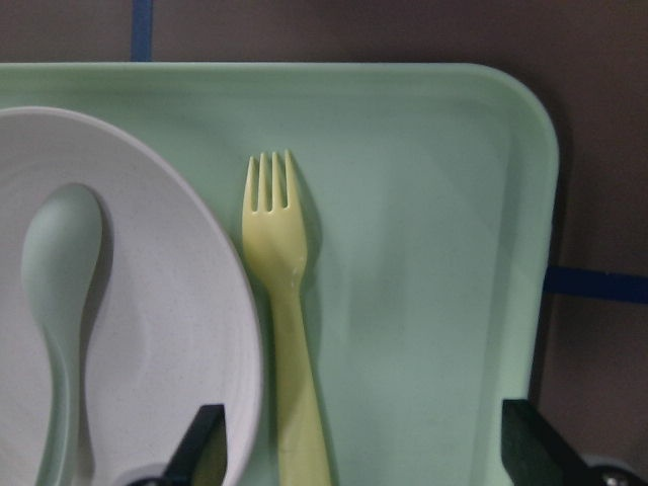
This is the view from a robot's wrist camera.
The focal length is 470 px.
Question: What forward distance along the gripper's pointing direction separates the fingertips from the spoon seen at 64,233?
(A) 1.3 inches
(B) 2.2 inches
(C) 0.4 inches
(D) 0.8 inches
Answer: (A)

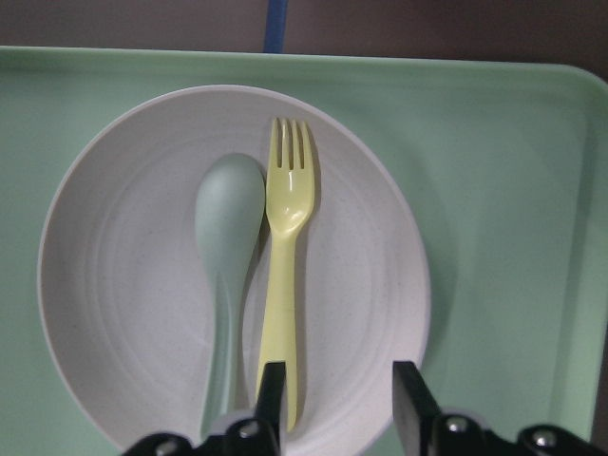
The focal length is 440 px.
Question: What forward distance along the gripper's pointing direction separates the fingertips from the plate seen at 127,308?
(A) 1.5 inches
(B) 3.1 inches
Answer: (B)

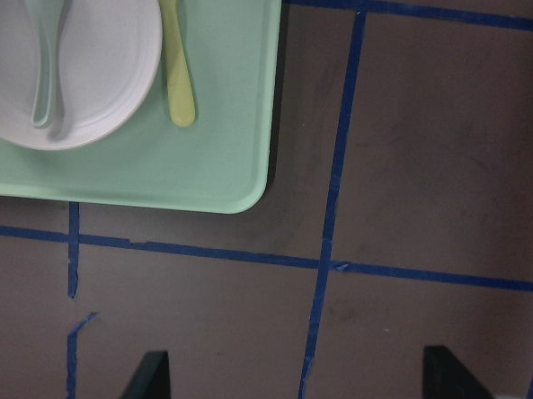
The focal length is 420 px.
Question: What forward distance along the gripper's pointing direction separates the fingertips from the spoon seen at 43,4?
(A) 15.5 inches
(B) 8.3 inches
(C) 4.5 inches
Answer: (B)

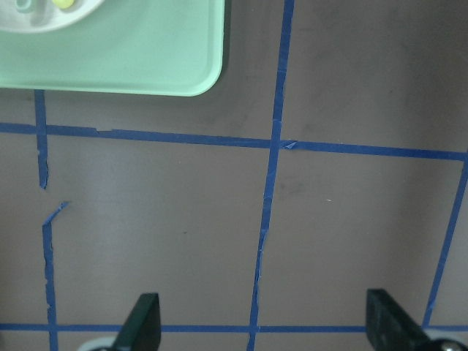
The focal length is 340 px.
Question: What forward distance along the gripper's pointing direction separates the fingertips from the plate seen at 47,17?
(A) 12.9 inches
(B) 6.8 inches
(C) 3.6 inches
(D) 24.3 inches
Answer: (B)

